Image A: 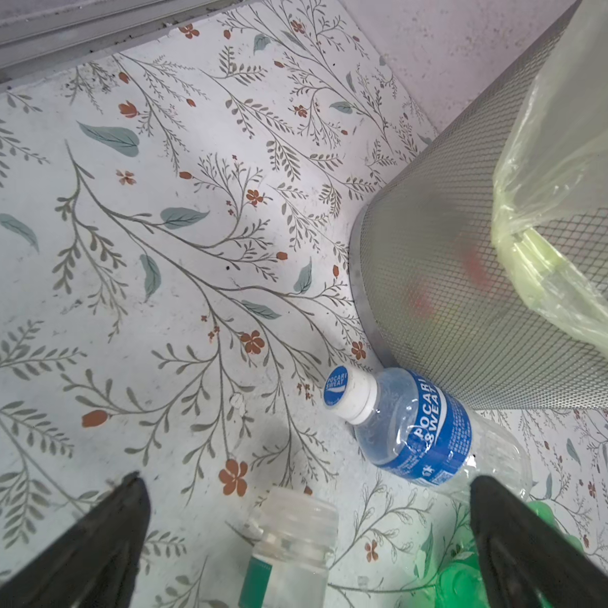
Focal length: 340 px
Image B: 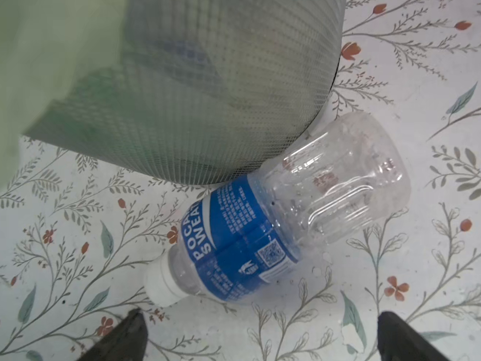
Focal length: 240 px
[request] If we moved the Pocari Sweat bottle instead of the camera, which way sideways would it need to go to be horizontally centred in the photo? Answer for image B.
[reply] left
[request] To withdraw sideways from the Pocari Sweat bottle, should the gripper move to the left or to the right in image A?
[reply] left
